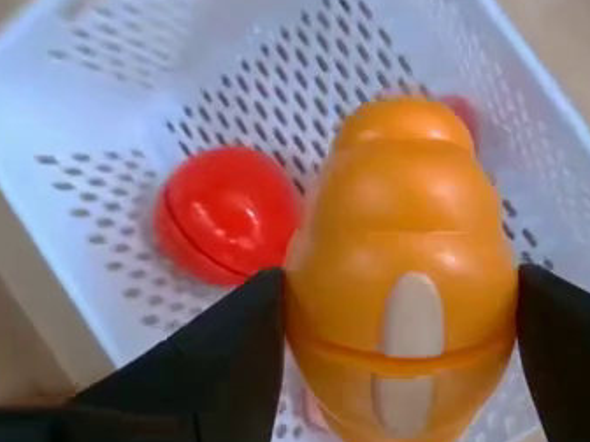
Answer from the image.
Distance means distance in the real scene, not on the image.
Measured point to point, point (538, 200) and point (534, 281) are 13.3 cm apart.
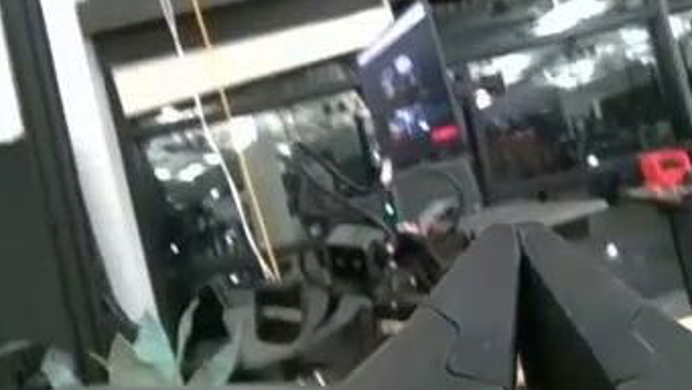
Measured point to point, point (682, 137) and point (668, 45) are 52.5 cm apart.
